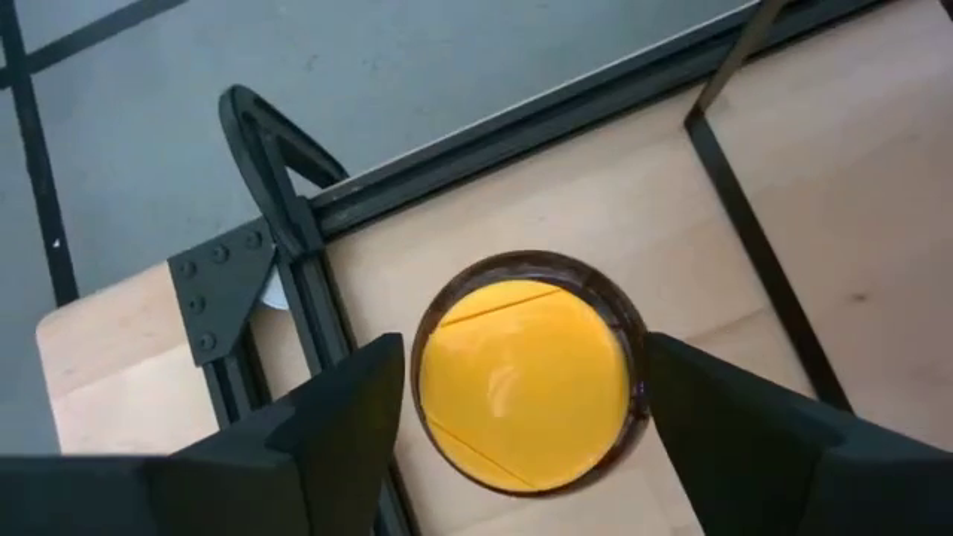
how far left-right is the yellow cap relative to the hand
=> Left by 1mm
